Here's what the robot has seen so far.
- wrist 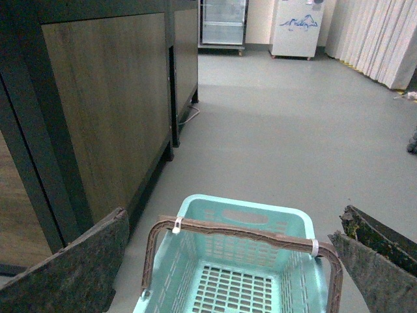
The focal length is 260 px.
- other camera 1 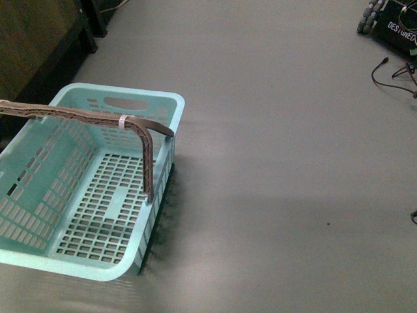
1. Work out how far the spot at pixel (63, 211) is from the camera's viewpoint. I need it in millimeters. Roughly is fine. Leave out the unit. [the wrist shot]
453
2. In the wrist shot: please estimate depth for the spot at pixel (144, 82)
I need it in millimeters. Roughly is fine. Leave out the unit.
744
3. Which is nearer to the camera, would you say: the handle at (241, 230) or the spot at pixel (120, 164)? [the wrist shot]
handle at (241, 230)
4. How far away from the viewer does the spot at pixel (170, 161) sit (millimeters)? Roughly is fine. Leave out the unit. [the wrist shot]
1070
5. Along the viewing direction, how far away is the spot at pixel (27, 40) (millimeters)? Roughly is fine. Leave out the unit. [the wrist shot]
321
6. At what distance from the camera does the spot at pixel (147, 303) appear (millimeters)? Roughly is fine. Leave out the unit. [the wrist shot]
396
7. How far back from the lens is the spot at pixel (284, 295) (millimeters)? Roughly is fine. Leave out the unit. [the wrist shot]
561
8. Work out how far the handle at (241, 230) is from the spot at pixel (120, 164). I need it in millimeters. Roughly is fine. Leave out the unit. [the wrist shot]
367
